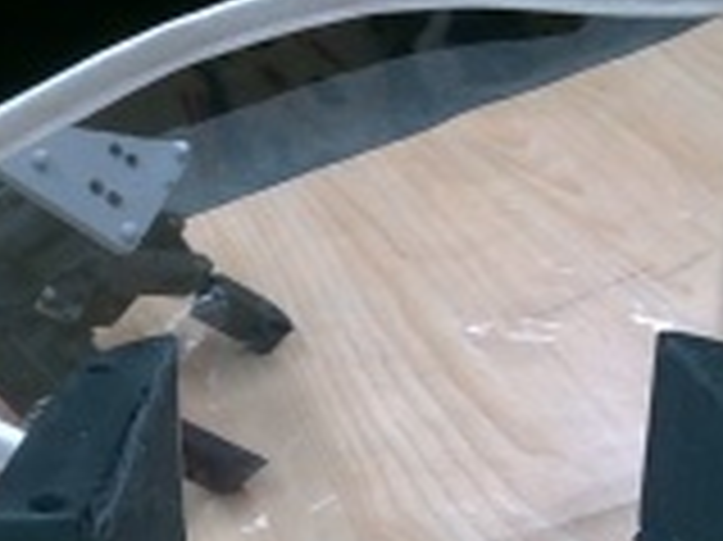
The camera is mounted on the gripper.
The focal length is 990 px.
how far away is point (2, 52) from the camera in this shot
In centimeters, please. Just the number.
126.0
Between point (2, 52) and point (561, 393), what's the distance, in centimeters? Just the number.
106.8
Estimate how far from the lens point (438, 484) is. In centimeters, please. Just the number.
37.1
